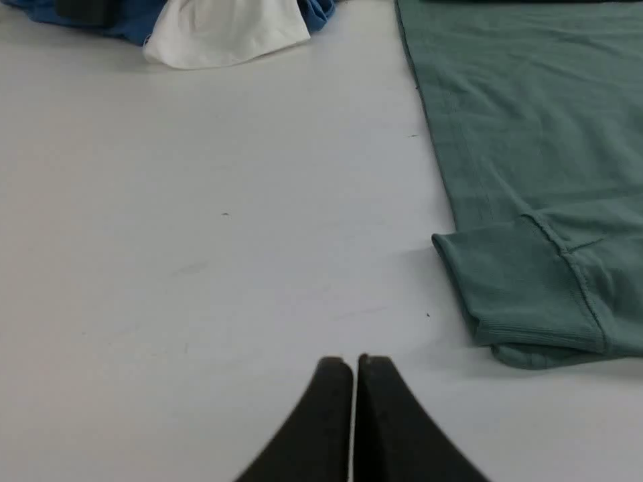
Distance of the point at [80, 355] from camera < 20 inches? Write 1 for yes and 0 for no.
1
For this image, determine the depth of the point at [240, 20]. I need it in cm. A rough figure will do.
Depth: 54 centimetres.
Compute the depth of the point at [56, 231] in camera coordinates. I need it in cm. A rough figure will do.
The point at [56, 231] sits about 37 centimetres away.
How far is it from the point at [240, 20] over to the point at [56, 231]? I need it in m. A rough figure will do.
I get 0.26 metres.
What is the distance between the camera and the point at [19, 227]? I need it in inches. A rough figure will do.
The camera is 15 inches from the point at [19, 227].
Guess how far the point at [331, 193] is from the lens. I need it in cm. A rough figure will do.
It's 38 centimetres away.
